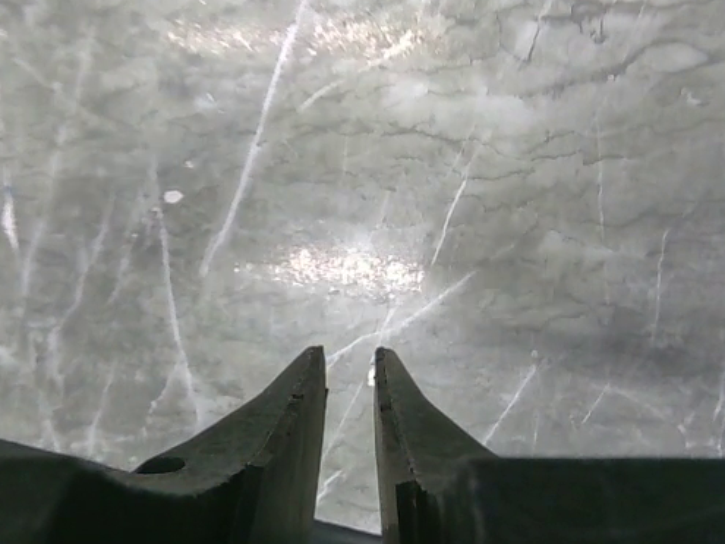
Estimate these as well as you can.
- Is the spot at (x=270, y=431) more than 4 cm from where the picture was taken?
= yes
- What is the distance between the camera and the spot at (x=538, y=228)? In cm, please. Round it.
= 19
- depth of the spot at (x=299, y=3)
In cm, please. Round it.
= 20
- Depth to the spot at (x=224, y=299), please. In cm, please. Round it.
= 23
